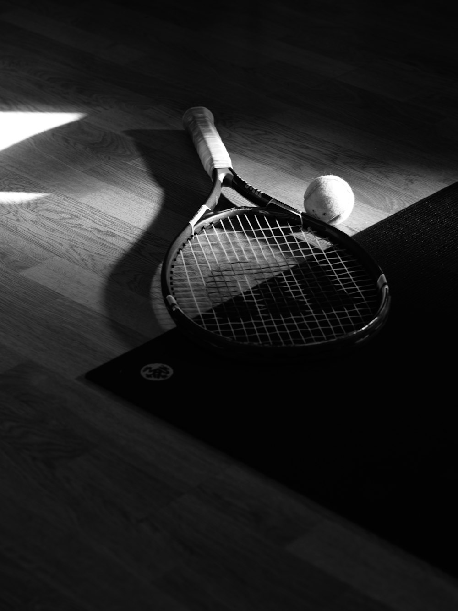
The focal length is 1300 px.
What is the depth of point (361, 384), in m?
1.504
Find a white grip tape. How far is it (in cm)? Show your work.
Position in the image: (206, 139)
Endpoints: (192, 107), (219, 167)
Size in pixels = sqrt((219 - 192)^2 + (167 - 107)^2) = 66 px
True size: about 9.5 cm
Distance = focal length * true size / size in pixels = 1300 * 9.5 / 66 = 187.1 cm
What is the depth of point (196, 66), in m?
2.302
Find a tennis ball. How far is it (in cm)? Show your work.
Position in the image: (329, 199)
Endpoints: (306, 190), (352, 208)
Size in pixels = sqrt((352 - 306)^2 + (208 - 190)^2) = 49 px
True size: about 6.7 cm
Distance = focal length * true size / size in pixels = 1300 * 6.7 / 49 = 177.8 cm
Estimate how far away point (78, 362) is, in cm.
154.9
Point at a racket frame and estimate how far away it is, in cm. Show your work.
Position in the image: (304, 222)
Endpoints: (187, 226), (375, 334)
Size in pixels = sqrt((375 - 187)^2 + (334 - 226)^2) = 217 px
True size: about 26.1 cm
Distance = focal length * true size / size in pixels = 1300 * 26.1 / 217 = 156.4 cm
